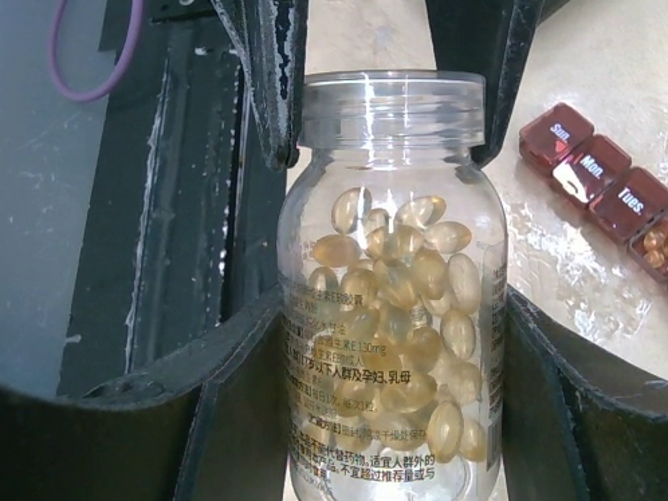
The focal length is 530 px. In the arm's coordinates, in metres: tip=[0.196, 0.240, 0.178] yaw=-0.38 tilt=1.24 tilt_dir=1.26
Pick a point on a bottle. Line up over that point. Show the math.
Bottle: at (392, 239)
Going straight down, the gripper lands at: (396, 291)
Offset right in the image ≈ 0.011 m
Offset up in the image ≈ -0.003 m
Image right, in the arm's axes = (cos(yaw), sin(yaw)) = (cos(-0.38), sin(-0.38)) = (0.929, -0.371)
Image up, in the arm's axes = (-sin(yaw), cos(yaw)) = (0.371, 0.929)
Move = offset right × image right + offset up × image up = 0.011 × (0.929, -0.371) + (-0.003) × (0.371, 0.929) = (0.009, -0.007) m
Target = tip + move = (0.196, 0.240) + (0.009, -0.007) = (0.205, 0.233) m
Length of the move = √(0.009² + (-0.007)²) = 0.011 m
Lined up before the move (within 0.02 m)? 0.011 < 0.02, so yes
